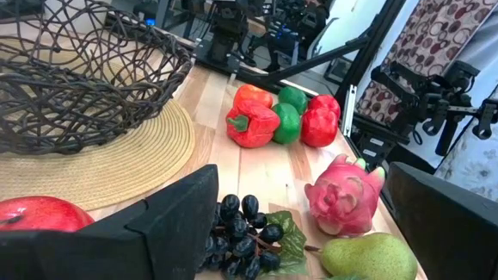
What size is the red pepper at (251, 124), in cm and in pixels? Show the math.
True span ≈ 8.4 cm
Edges: (230, 112), (272, 137)
Span in the image = √((272 - 230)² + (137 - 112)²) = 49 px
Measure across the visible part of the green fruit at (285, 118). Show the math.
True span ≈ 7.6 cm
Edges: (285, 103), (286, 143)
Span in the image = √((286 - 285)² + (143 - 103)²) = 40 px
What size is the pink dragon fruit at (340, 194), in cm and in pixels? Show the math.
True span ≈ 9.3 cm
Edges: (330, 233), (350, 163)
Span in the image = √((350 - 330)² + (233 - 163)²) = 73 px
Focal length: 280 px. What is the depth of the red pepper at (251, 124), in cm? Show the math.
Depth = focal length × true span / span in the image = 280 × 8.4 / 49 = 48.0 cm
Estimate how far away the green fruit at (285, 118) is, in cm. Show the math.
Depth = focal length × true span / span in the image = 280 × 7.6 / 40 = 53.2 cm
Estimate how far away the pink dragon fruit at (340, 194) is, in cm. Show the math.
Depth = focal length × true span / span in the image = 280 × 9.3 / 73 = 35.7 cm
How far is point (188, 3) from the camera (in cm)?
51.6
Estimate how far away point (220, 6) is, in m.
0.545
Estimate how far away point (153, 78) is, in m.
0.424
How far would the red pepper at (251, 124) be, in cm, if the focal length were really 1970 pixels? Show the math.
Depth = focal length × true span / span in the image = 1970 × 8.4 / 49 = 337.7 cm
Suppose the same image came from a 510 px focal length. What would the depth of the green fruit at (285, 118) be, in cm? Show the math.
Depth = focal length × true span / span in the image = 510 × 7.6 / 40 = 96.9 cm
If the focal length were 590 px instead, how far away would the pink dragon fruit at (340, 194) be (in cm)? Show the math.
Depth = focal length × true span / span in the image = 590 × 9.3 / 73 = 75.2 cm
